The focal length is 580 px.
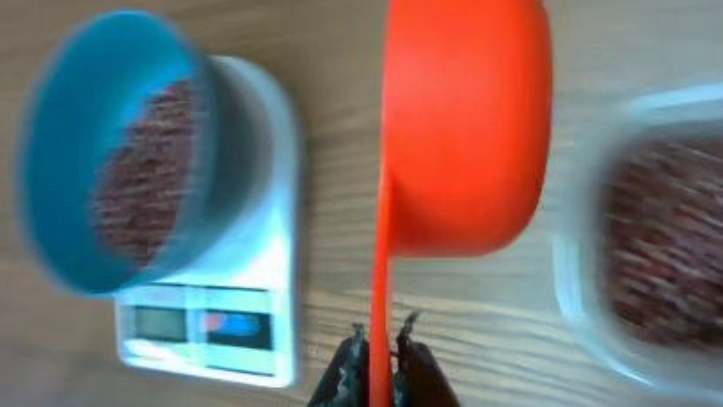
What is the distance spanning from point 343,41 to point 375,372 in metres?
0.340

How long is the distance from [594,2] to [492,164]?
0.262 m

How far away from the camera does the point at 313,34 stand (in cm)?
40.5

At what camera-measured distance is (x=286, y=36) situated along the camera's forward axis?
0.418 metres

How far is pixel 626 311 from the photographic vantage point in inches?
9.82

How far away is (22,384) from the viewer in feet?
1.778

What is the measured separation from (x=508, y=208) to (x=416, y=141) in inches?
0.82

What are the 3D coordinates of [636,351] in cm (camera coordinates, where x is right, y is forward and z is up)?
(11.2, 23.1, -6.0)

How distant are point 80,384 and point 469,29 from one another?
51.0 centimetres

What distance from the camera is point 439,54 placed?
0.091 meters

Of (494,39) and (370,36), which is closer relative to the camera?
(494,39)

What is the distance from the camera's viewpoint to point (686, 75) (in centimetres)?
28.0

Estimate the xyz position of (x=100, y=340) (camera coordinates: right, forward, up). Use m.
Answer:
(-0.212, 0.493, -0.110)

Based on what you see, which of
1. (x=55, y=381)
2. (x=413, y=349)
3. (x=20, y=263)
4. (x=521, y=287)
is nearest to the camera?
(x=413, y=349)

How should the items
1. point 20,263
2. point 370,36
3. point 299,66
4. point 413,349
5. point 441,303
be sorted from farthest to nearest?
point 20,263
point 299,66
point 370,36
point 441,303
point 413,349

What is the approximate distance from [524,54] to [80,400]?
0.515 m

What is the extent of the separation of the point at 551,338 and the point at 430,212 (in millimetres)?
241

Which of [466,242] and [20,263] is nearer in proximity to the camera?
[466,242]

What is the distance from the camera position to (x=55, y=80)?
1.253ft

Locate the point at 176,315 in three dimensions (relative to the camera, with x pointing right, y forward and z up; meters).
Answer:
(-0.130, 0.424, -0.078)

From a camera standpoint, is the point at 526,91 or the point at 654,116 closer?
the point at 526,91

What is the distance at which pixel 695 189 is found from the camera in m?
0.251

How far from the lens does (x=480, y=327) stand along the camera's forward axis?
0.329 meters
